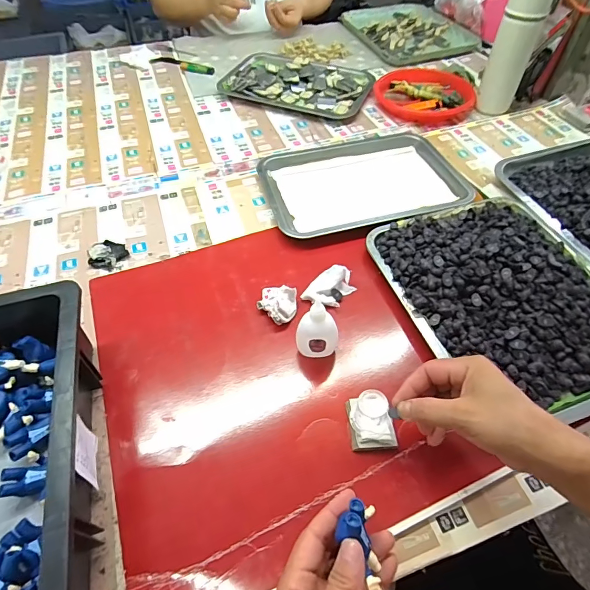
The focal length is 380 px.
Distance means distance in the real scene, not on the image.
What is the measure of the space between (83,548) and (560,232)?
655mm

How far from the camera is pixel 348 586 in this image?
249mm

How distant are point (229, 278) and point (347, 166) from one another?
32.3cm

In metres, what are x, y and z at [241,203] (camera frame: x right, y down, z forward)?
(-0.085, -0.147, 0.610)

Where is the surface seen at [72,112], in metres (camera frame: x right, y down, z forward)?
(-0.457, -0.376, 0.785)

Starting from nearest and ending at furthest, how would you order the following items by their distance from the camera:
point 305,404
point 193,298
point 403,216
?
point 305,404 → point 193,298 → point 403,216

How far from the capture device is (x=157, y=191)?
2.079 ft

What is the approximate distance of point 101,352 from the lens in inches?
17.51

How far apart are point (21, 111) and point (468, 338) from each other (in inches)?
36.92

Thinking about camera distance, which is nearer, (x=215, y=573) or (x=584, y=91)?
(x=215, y=573)

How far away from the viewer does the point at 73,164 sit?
0.675 meters

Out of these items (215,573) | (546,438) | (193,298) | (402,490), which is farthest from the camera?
(193,298)

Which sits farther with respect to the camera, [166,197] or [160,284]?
[166,197]

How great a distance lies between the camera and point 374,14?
1073mm

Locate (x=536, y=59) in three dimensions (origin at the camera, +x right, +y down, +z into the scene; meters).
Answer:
(0.463, -0.452, 0.733)

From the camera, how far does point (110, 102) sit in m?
0.802

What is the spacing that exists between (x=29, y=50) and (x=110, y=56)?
0.718m

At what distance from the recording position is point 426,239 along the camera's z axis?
0.510m

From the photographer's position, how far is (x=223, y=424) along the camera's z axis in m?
0.391

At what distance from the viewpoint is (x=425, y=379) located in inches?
13.23

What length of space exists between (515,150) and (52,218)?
784mm

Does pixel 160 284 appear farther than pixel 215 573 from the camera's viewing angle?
Yes

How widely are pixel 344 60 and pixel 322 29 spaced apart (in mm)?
217
